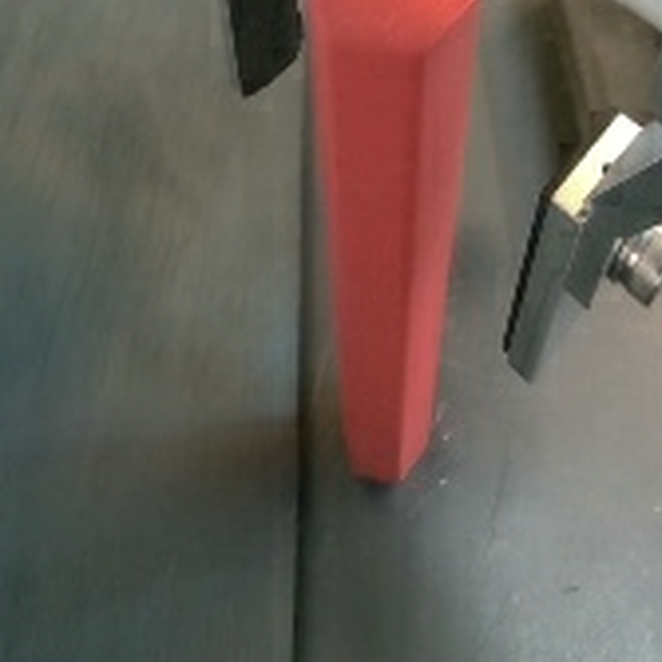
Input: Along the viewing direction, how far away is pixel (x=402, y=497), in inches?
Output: That's 9.0 in.
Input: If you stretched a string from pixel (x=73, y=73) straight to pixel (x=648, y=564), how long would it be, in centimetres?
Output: Around 23.6 cm, point to point.
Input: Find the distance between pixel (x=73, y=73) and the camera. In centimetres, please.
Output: Somewhere near 21.1 cm.
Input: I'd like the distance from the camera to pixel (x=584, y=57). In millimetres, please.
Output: Somewhere near 272 mm.
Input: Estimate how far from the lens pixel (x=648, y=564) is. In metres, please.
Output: Roughly 0.213 m from the viewpoint.
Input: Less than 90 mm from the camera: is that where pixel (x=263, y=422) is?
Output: No
